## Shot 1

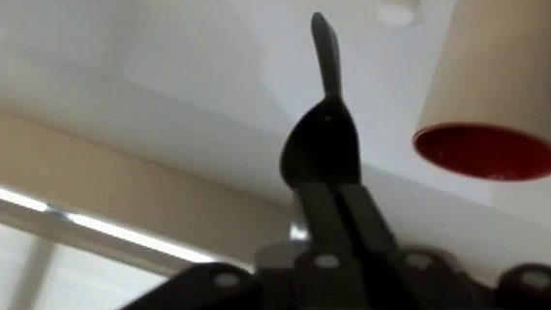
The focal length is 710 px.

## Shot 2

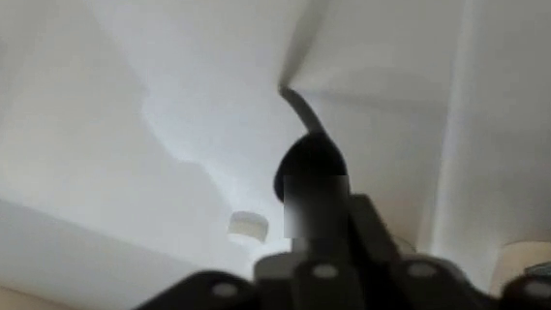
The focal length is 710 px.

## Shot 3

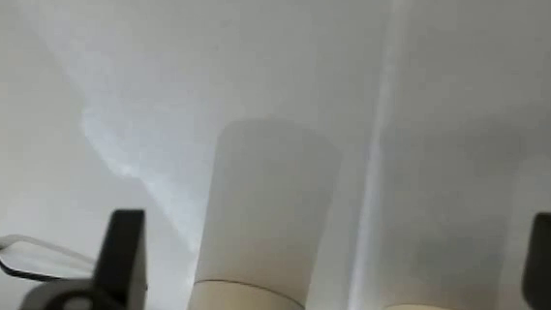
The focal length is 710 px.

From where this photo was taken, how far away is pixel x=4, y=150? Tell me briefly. Looks like 0.304 m.
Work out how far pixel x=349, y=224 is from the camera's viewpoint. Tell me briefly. 0.307 m or so.
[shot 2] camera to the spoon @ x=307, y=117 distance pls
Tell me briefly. It's 0.318 m away.
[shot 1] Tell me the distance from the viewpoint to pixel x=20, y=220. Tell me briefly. About 1.026 m.
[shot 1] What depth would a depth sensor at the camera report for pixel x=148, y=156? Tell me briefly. 1.027 m, roughly.
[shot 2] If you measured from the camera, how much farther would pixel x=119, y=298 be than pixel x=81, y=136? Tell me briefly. The gap is 0.474 m.
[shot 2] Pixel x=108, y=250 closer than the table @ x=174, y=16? nope
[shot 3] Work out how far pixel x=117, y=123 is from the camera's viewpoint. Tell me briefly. It's roughly 0.260 m from the lens.
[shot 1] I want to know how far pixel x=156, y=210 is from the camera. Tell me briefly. Pixel x=156, y=210 sits about 1.023 m away.
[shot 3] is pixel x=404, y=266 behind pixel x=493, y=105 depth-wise yep
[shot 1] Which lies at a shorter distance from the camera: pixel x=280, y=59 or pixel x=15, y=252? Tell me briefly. Pixel x=280, y=59, I think.
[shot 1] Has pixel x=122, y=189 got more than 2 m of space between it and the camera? nope
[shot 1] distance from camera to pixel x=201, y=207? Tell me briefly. 1.035 m, roughly.
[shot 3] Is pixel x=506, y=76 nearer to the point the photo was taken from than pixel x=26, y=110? yep
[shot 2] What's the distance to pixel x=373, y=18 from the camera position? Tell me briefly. Roughly 0.249 m from the viewpoint.
